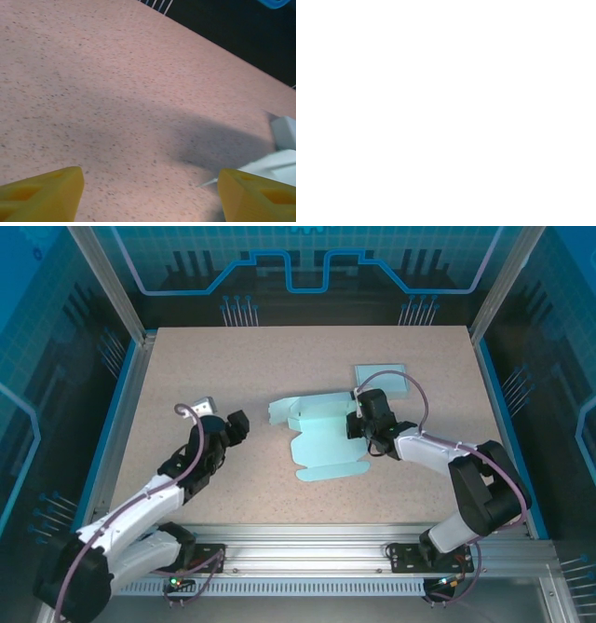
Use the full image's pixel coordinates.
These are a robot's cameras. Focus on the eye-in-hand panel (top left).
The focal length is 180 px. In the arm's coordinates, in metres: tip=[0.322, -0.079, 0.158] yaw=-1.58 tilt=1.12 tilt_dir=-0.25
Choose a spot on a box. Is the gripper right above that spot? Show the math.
Box: pixel (282, 162)
Going straight down, the gripper lands at: (93, 205)
Error right in the picture ~ 0.166 m
Error up in the picture ~ 0.039 m
Picture right, in the arm's axes = (cos(yaw), sin(yaw)) = (cos(-1.58), sin(-1.58)) = (-0.009, -1.000)
Picture up, in the arm's axes = (-sin(yaw), cos(yaw)) = (1.000, -0.009)
Move = error right * picture right + error up * picture up = 0.166 * (-0.009, -1.000) + 0.039 * (1.000, -0.009) = (0.038, -0.166) m
New position = tip + move = (0.322, -0.079) + (0.038, -0.166) = (0.360, -0.245) m
Distance to move = sqrt(0.038**2 + (-0.166)**2) = 0.170 m
Lined up (within 0.02 m)? 0.170 >= 0.02, so no
